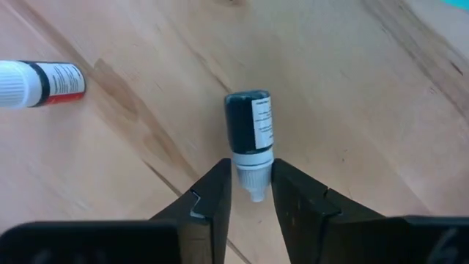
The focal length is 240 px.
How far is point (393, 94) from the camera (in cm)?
10.2
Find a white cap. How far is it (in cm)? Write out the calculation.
Pixel: (253, 164)
Edges: (239, 178), (270, 174)
Size in the image = sqrt((270 - 239)^2 + (178 - 174)^2) = 31 px
Actual size ≈ 1.4 cm
Distance from the camera = focal length * actual size / size in the image = 240 * 1.4 / 31 = 10.8 cm
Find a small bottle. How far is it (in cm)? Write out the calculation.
Pixel: (248, 108)
Edges: (231, 148), (272, 144)
Size in the image = sqrt((272 - 231)^2 + (148 - 144)^2) = 41 px
Actual size ≈ 1.7 cm
Distance from the camera = focal length * actual size / size in the image = 240 * 1.7 / 41 = 10.0 cm
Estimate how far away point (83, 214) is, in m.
0.14
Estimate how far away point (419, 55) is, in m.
0.10
